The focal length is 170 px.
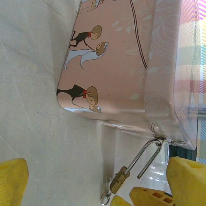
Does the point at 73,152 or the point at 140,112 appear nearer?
the point at 140,112

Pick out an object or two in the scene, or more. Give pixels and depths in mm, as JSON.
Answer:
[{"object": "pale table", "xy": [12, 86], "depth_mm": 101}]

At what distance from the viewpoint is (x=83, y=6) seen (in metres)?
0.147

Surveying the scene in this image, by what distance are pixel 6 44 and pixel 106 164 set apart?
0.166 m

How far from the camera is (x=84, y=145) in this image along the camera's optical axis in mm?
167

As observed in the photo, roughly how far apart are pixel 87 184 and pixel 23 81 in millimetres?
123

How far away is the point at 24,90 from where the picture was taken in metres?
0.109

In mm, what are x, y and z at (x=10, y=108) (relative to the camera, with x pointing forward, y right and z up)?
(101, -57, -3)

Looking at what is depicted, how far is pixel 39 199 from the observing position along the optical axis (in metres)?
0.122

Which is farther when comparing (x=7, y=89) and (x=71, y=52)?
(x=71, y=52)

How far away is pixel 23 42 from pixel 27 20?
0.052 ft

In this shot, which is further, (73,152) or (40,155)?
(73,152)

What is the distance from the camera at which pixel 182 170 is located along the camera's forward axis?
7.9 cm

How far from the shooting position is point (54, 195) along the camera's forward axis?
13.4cm

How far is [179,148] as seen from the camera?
1.638 ft

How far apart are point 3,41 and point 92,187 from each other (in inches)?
6.40

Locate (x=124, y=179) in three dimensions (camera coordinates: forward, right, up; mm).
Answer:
(202, 26, -91)

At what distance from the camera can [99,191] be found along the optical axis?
195 mm
